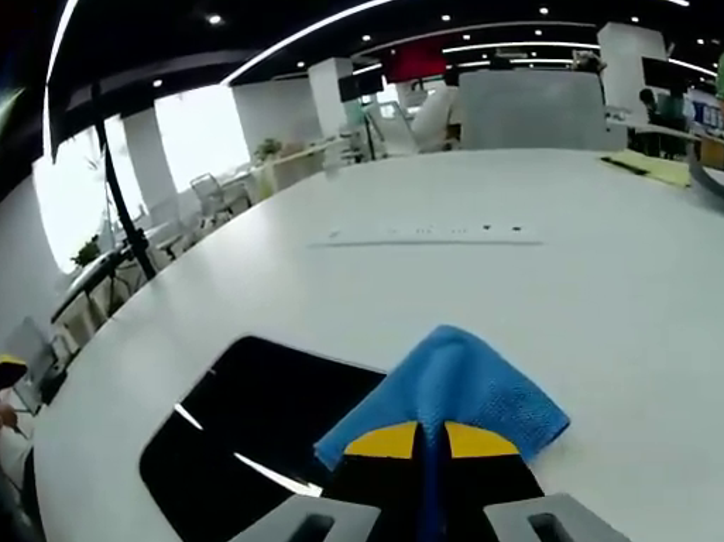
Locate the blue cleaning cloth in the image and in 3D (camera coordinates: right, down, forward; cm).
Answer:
(453, 390), at (3.8, 5.1, 11.4)

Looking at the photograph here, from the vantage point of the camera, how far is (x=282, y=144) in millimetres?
3882

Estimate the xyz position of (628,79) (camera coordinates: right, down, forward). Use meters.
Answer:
(3.856, -3.165, 2.439)

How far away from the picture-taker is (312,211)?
57.2 cm

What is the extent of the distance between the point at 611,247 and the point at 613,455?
21.2 centimetres

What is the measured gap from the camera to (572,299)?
0.569 feet

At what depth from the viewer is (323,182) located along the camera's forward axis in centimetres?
83.5

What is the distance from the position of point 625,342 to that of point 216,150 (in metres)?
5.400

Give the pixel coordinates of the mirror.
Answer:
(264, 418)

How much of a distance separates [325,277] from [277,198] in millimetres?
613

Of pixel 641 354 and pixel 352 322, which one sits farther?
pixel 352 322

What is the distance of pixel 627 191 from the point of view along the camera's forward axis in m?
0.313

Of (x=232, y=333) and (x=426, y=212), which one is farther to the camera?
(x=426, y=212)

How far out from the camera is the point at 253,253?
1.485 ft

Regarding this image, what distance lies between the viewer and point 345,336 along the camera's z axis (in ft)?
0.708

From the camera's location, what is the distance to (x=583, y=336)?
0.471ft

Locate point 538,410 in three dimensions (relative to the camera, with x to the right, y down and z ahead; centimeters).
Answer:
(6.9, 5.6, 9.4)

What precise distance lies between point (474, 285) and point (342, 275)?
13.3 centimetres

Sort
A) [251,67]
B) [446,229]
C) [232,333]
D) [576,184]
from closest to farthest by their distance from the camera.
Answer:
[232,333], [446,229], [576,184], [251,67]
